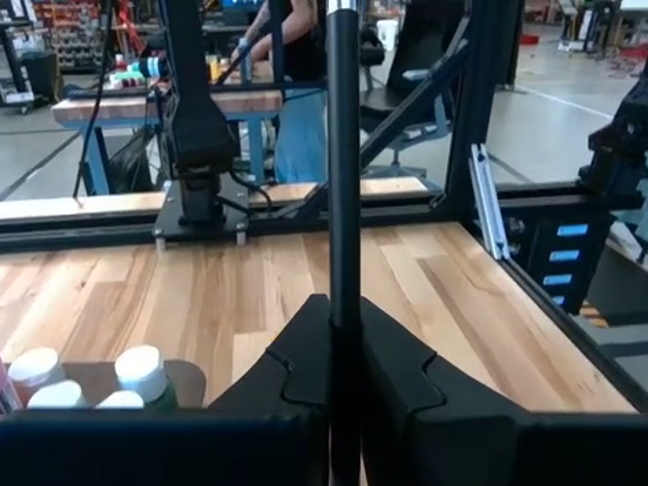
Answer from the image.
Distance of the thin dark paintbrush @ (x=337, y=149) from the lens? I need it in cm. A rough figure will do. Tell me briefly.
Along the camera's viewing axis, the thin dark paintbrush @ (x=337, y=149) is 9 cm out.
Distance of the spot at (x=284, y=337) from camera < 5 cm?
No
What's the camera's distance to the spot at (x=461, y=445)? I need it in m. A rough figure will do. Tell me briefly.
The z-distance from the camera to the spot at (x=461, y=445) is 0.05 m.
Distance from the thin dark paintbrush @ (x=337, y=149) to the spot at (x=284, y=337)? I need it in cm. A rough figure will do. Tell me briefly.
The spot at (x=284, y=337) and the thin dark paintbrush @ (x=337, y=149) sit about 4 cm from each other.
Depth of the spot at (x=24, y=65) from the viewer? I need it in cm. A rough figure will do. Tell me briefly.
Along the camera's viewing axis, the spot at (x=24, y=65) is 483 cm out.
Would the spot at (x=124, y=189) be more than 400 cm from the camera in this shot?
No
